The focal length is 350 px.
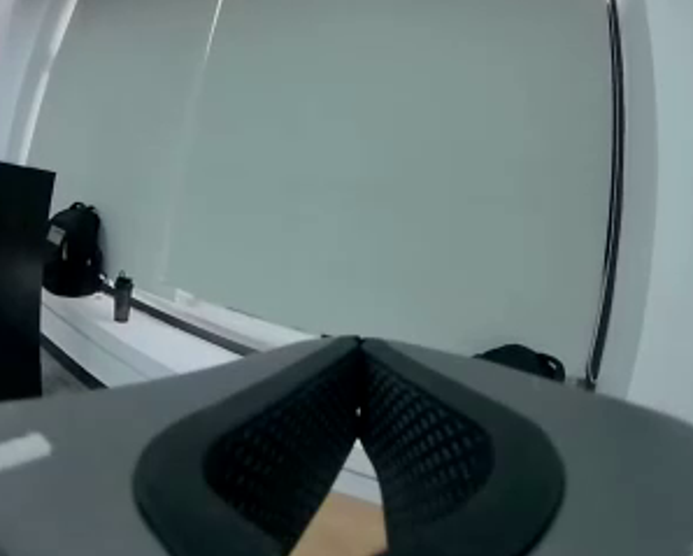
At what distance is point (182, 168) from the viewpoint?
4.793 feet

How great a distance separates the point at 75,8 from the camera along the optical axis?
69.89 inches

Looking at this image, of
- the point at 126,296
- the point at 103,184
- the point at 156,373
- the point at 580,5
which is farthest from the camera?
the point at 103,184

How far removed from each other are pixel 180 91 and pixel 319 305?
47.07 inches

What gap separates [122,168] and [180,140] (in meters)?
0.461

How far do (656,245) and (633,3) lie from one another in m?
0.743

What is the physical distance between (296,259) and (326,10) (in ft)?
3.275

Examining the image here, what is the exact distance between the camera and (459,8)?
94.5 cm

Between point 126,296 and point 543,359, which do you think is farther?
point 126,296

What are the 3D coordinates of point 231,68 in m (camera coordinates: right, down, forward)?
(-0.524, -0.885, 1.307)

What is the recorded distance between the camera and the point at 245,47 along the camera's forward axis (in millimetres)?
1268

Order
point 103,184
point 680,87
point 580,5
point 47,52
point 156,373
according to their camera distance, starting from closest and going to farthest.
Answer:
point 680,87, point 580,5, point 156,373, point 103,184, point 47,52

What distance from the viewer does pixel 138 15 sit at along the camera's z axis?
1.506 m

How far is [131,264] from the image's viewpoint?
1661 mm

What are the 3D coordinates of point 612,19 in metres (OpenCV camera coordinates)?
(0.916, -0.804, 0.776)

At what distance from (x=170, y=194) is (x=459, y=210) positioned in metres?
1.262

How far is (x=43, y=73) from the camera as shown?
6.227 feet

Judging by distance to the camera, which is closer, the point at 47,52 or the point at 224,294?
the point at 224,294

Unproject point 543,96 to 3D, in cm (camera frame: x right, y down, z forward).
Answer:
(64.0, -54.9, 92.1)

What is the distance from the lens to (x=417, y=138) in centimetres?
108.3

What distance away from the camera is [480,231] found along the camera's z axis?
3.508ft

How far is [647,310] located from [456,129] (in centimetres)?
77.1

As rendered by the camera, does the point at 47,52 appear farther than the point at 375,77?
Yes
